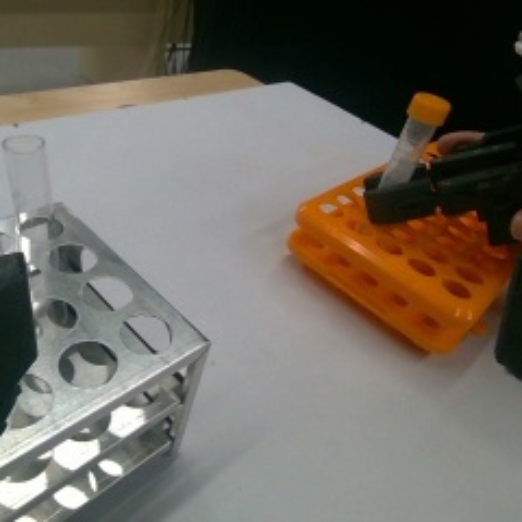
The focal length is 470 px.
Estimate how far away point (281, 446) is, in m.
0.227
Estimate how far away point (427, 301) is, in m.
0.265
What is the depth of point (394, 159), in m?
0.292
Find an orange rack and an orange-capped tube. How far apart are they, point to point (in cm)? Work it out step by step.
Orange rack: pixel (420, 270), depth ≈ 28.9 cm
Orange-capped tube: pixel (427, 109), depth ≈ 26.9 cm
Offset across the image ≈ 9.3 cm
Depth offset = 28.9 − 26.9 = 2.0 cm
Distance = √(offset across the image² + depth offset²) = √(9.3² + 2.0²) = 9.5 cm
